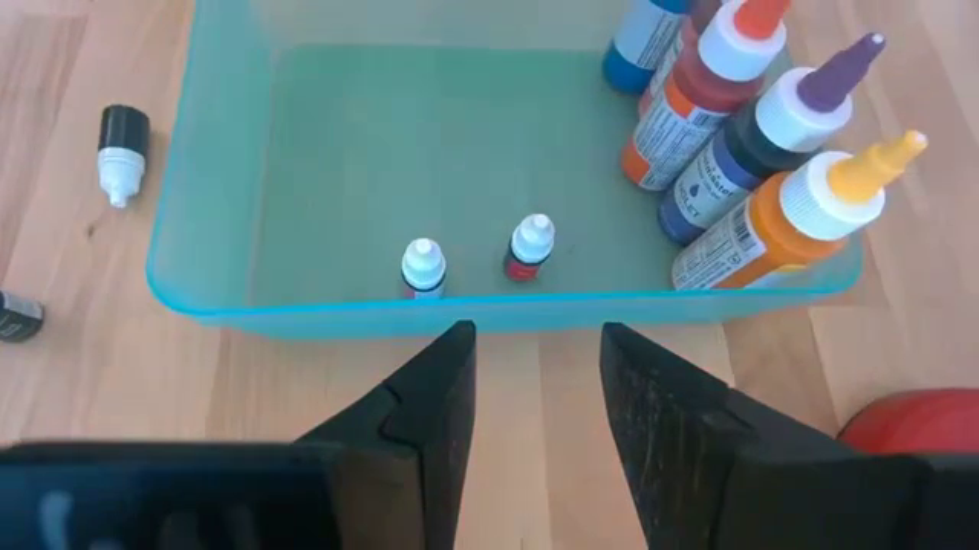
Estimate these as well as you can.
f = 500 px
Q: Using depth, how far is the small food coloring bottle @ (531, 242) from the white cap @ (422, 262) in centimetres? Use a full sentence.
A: The direct distance between the small food coloring bottle @ (531, 242) and the white cap @ (422, 262) works out to 4.6 cm.
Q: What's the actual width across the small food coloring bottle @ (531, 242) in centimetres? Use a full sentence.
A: In reality, the small food coloring bottle @ (531, 242) is 1.8 cm wide.
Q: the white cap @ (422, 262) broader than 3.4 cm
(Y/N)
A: N
